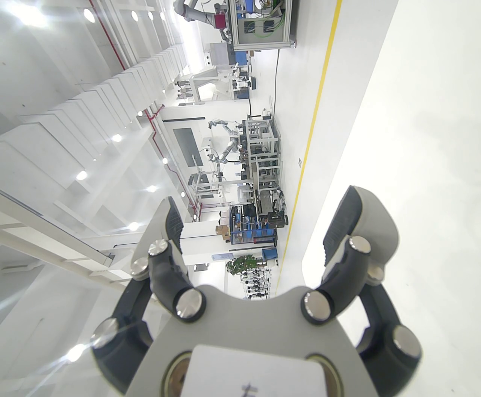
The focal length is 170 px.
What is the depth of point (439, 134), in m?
0.192
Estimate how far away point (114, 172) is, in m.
4.092
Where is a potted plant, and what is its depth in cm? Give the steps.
Location: (242, 263)
Opposite edges: (226, 269), (259, 258)
Apparent span = sqrt((259 - 226)^2 + (269 - 258)^2) = 35 px
Real span: about 128.5 cm
Distance = focal length * real span / apparent span = 170 * 128.5 / 35 = 624.1 cm
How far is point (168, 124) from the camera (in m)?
6.506
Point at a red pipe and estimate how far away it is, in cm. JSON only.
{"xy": [153, 117], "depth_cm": 565.5}
